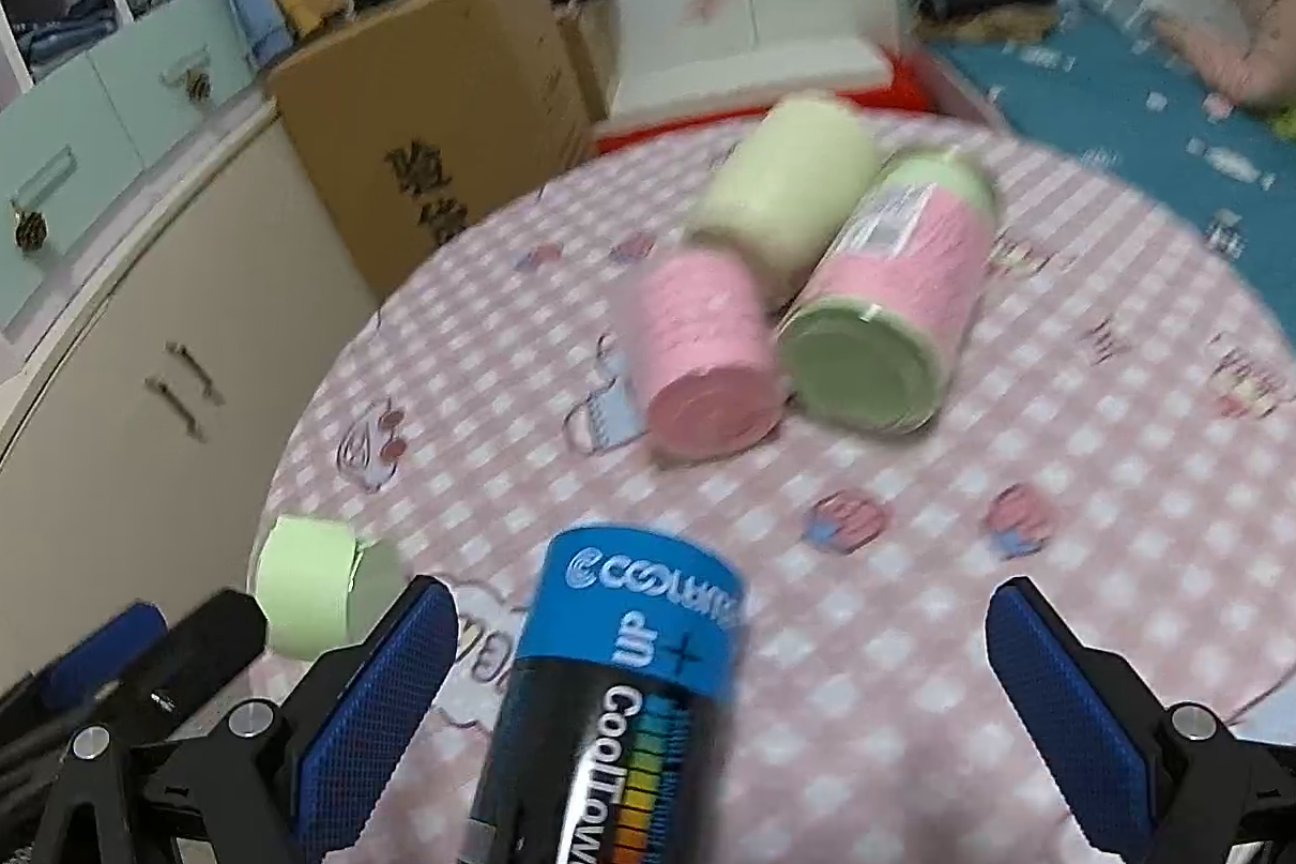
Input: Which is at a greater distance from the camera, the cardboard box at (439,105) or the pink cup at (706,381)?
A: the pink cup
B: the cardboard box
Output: B
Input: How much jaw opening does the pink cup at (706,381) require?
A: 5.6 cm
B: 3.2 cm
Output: A
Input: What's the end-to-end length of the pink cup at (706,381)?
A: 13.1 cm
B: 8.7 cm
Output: B
